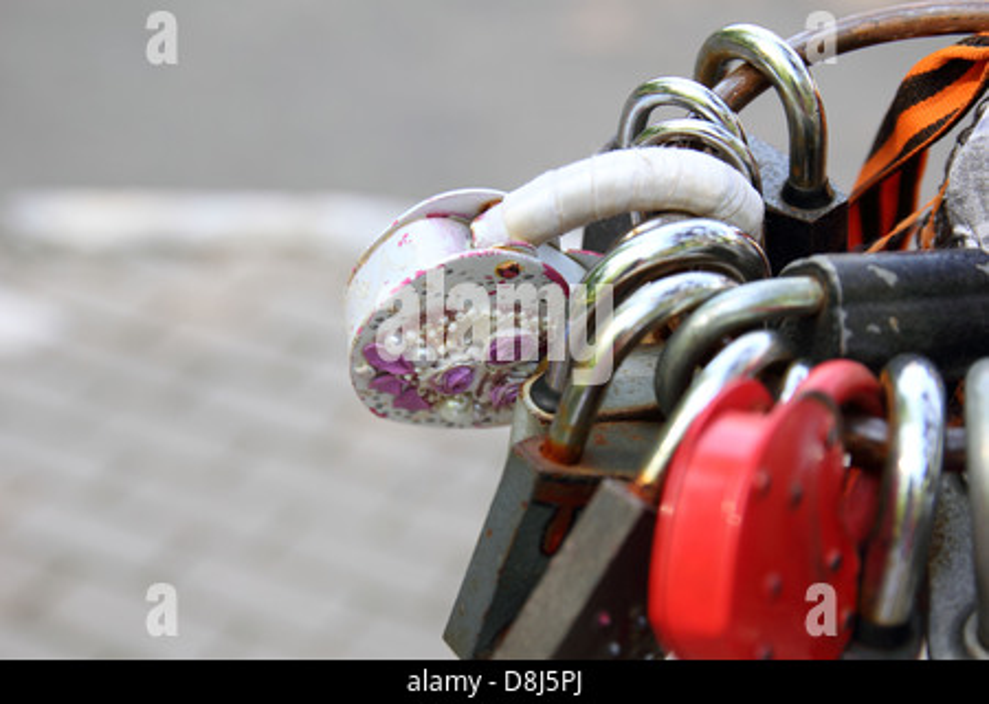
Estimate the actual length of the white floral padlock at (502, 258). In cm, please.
8.9 centimeters
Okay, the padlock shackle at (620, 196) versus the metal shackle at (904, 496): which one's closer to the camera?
the metal shackle
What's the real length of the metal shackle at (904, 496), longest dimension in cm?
5.1 centimeters
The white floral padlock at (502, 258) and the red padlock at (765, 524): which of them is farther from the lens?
the white floral padlock
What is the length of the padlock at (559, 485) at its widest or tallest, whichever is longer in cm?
8.6 centimeters
